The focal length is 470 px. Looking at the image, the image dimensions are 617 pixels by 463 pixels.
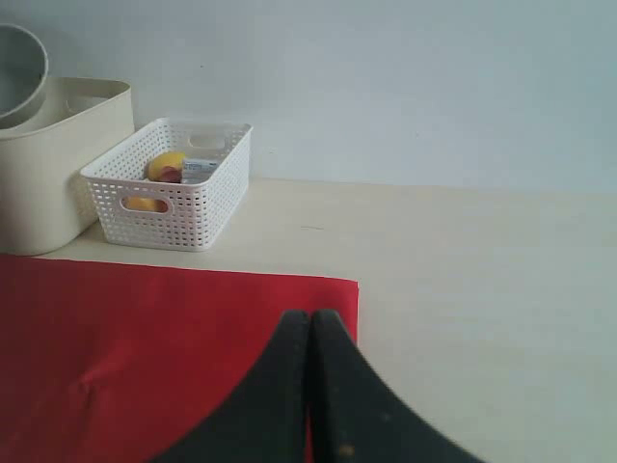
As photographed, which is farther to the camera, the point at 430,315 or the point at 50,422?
the point at 430,315

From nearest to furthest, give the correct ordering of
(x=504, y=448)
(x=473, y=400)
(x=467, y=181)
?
(x=504, y=448) < (x=473, y=400) < (x=467, y=181)

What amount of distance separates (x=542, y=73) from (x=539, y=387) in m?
0.395

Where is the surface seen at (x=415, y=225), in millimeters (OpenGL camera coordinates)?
(140, -16, -605)

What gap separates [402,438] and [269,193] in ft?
2.030

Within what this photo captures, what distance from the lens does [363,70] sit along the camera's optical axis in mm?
626

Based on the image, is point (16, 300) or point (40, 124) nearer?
point (16, 300)

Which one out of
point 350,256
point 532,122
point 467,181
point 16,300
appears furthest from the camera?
point 467,181

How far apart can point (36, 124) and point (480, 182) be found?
638 millimetres

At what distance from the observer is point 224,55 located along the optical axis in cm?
63.9

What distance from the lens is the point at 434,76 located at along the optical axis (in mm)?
619

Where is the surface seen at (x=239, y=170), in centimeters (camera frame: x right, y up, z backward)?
(-8.8, 5.6, -62.5)

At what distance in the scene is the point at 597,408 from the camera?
0.367m

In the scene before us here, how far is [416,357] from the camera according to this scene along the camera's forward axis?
41.0 centimetres

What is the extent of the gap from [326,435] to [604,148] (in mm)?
701

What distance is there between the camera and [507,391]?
381 mm

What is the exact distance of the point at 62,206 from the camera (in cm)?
53.2

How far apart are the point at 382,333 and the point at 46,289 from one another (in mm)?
325

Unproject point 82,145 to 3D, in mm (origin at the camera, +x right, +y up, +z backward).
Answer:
(-251, 76, -538)

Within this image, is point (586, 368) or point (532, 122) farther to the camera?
point (532, 122)

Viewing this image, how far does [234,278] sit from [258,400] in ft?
1.325

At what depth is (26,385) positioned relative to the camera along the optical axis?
37.1cm

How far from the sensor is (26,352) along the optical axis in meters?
0.401
